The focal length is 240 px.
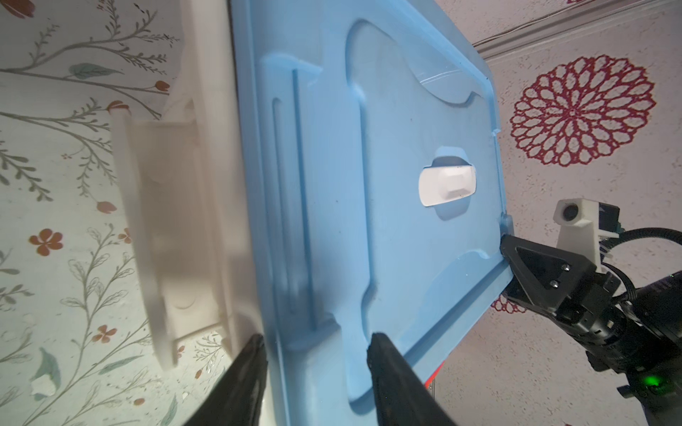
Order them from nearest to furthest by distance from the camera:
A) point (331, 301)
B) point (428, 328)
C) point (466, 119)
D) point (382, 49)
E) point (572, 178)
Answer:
point (331, 301)
point (382, 49)
point (428, 328)
point (466, 119)
point (572, 178)

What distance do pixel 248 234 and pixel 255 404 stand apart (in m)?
0.050

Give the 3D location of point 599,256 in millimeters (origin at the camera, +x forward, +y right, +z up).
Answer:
(263, 307, -46)

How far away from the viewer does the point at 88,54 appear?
0.185 metres

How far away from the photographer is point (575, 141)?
519 mm

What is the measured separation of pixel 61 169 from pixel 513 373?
3.004 ft

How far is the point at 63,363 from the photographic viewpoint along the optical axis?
0.593ft

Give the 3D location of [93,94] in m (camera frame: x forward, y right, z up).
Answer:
(0.187, -0.178, 0.086)

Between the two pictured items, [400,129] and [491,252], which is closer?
[400,129]

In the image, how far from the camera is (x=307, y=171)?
0.094m

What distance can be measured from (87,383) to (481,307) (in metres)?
0.336

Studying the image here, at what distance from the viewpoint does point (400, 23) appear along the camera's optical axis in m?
0.139

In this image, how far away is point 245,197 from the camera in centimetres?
8.4

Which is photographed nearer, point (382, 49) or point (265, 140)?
point (265, 140)

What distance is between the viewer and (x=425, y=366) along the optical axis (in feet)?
0.490

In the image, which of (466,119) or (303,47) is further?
(466,119)

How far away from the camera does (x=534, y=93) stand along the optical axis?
0.559 metres

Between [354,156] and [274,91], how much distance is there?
0.151ft

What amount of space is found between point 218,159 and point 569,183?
2.431 ft

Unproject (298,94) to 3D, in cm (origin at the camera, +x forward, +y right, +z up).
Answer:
(9.1, -0.8, 4.2)

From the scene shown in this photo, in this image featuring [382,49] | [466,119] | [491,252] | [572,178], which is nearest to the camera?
[382,49]

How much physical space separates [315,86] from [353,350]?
0.361ft

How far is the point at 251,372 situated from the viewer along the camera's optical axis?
0.074 meters
